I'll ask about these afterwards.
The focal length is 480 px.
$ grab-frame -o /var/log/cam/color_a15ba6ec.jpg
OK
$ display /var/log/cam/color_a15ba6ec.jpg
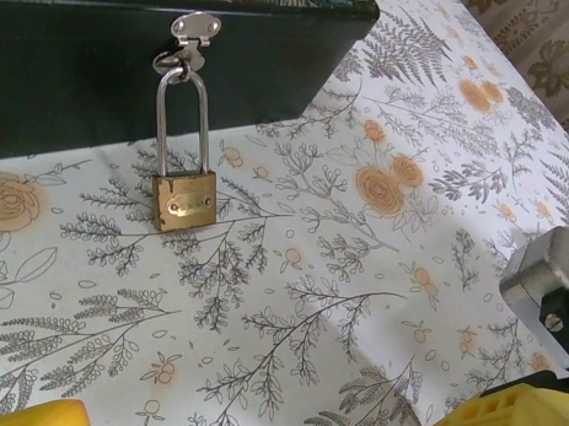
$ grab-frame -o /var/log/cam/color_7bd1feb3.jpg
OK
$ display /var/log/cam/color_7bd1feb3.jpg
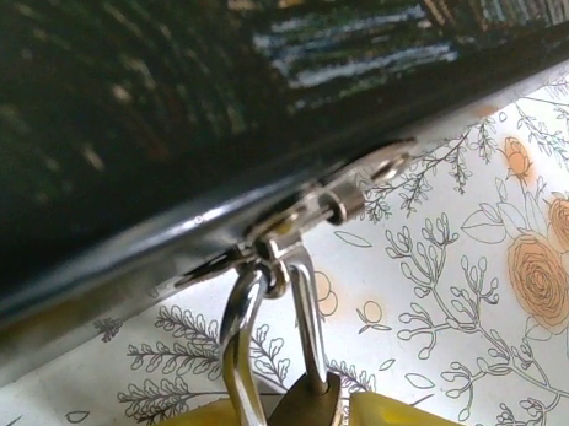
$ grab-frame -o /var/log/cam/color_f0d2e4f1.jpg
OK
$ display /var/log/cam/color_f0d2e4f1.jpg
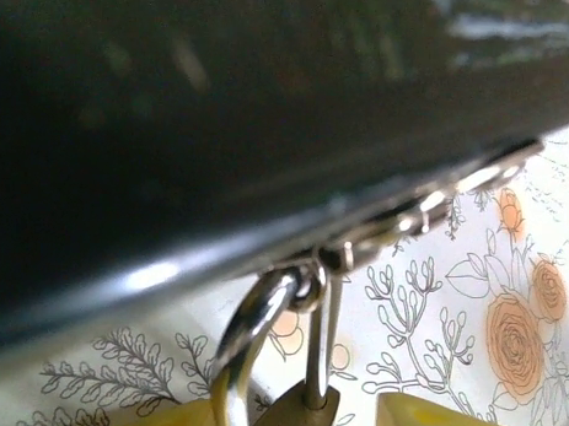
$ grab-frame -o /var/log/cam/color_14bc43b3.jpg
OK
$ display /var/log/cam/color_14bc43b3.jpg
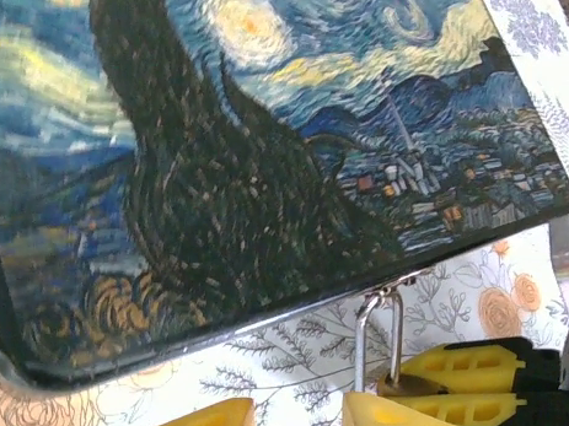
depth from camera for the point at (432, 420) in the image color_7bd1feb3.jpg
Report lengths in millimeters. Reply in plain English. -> Looks like 75 millimetres.
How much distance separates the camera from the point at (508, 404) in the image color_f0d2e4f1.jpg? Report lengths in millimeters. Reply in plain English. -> Estimated at 164 millimetres.
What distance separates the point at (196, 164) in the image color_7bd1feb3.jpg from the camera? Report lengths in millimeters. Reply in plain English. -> Depth: 33 millimetres.
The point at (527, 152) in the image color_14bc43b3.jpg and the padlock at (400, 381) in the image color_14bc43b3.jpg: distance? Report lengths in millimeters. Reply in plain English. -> I get 118 millimetres.
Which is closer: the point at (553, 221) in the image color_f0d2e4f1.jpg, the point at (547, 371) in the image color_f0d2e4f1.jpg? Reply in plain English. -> The point at (547, 371) in the image color_f0d2e4f1.jpg is closest.
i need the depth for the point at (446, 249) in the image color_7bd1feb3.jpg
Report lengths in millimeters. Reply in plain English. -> The camera is 168 millimetres from the point at (446, 249) in the image color_7bd1feb3.jpg.
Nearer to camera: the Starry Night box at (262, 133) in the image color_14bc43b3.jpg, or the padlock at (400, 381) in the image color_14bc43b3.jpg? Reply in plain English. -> The closer one is the Starry Night box.
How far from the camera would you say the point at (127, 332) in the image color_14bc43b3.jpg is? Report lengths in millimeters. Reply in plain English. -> I'd say 103 millimetres.
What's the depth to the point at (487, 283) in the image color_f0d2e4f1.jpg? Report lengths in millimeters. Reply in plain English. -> I'd say 175 millimetres.
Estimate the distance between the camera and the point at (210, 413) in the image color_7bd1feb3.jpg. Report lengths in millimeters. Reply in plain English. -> It's roughly 81 millimetres from the lens.
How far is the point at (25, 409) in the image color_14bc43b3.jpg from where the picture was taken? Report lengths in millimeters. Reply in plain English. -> I'd say 158 millimetres.
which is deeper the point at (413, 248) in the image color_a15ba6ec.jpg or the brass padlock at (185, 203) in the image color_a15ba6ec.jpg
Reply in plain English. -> The point at (413, 248) in the image color_a15ba6ec.jpg is deeper.
